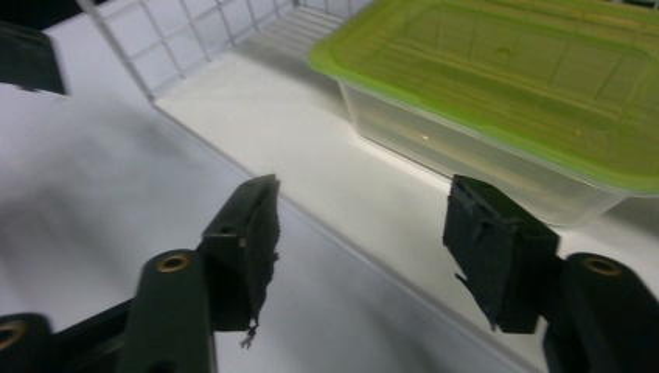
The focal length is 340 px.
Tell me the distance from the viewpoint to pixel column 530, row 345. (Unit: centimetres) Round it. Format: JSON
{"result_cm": 12}

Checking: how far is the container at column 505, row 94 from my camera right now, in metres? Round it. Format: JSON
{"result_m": 0.20}

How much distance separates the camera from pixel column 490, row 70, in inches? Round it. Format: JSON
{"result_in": 8}

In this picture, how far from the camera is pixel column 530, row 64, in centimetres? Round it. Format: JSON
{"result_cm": 20}

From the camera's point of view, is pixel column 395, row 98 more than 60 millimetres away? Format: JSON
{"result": true}

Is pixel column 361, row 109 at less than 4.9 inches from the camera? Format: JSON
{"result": false}

